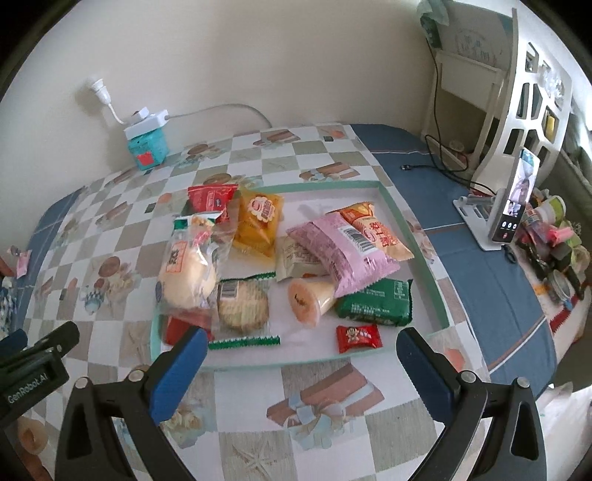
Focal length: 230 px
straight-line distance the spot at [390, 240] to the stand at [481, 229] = 22.7 cm.
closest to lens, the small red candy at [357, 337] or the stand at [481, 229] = The small red candy.
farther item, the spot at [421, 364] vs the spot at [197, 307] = The spot at [197, 307].
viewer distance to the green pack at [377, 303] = 20.5 cm.
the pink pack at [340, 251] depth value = 19.4 cm.
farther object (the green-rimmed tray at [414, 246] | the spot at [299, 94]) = The spot at [299, 94].
